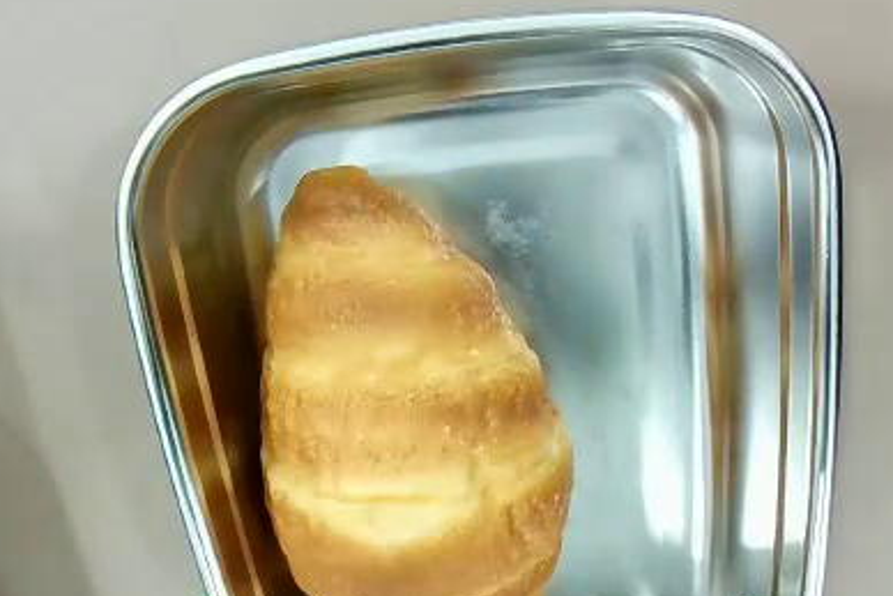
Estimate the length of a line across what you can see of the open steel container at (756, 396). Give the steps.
Actual span ~ 12.9 cm
Opposite edges: (170, 474), (839, 385)
Apparent span = sqrt((839 - 170)**2 + (474 - 385)**2) = 675 px
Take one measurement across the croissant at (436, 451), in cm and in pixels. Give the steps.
Actual span ~ 6.7 cm
Opposite edges: (263, 451), (571, 451)
Apparent span = 571 - 263 = 308 px
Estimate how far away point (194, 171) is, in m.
0.152
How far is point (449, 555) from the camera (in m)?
0.166
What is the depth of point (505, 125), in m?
0.182
